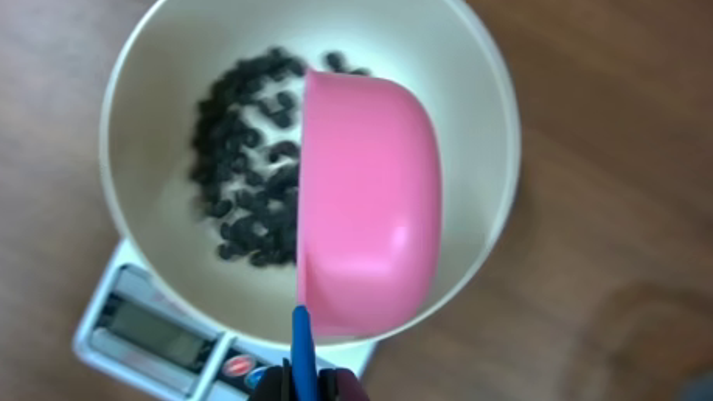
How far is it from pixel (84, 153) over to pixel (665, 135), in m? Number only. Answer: 0.360
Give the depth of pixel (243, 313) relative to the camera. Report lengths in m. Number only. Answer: 0.216
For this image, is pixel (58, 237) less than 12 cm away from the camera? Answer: No.
